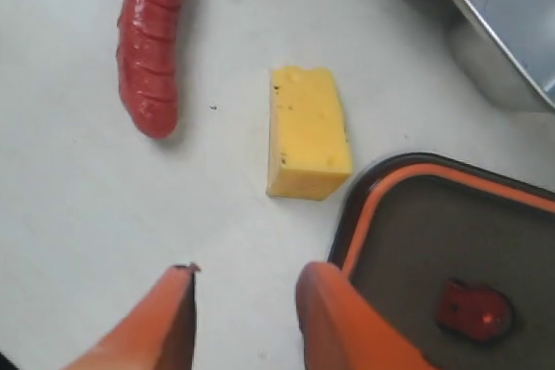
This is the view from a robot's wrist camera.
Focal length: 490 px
which direction does the small yellow-orange toy cheese wedge need to be dragged to reach the red valve, right or left?
a) right
b) left
a
Which direction in the image, down or up, should the red valve be moved toward the small yellow-orange toy cheese wedge?
a) up
b) down
a
Does the small yellow-orange toy cheese wedge measure under 2cm across?
a) No
b) Yes
a
Does the red valve come in narrower than 2cm?
a) Yes
b) No
b
